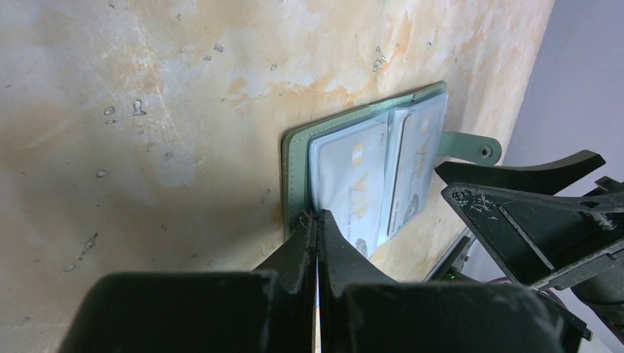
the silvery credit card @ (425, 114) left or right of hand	right
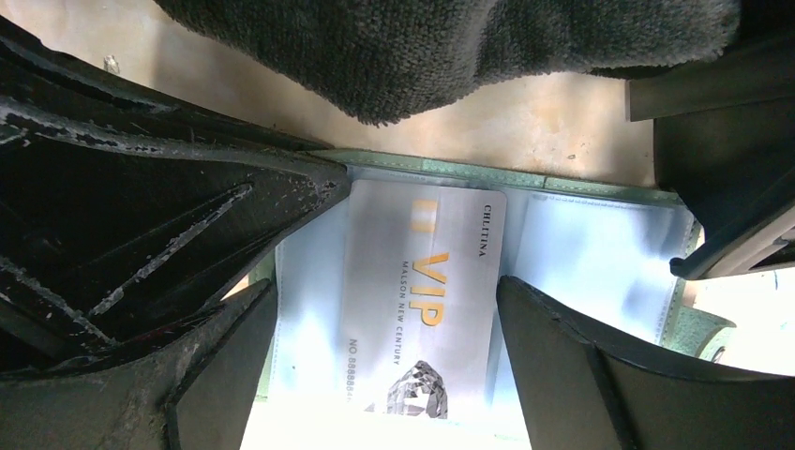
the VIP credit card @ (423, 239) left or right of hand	right
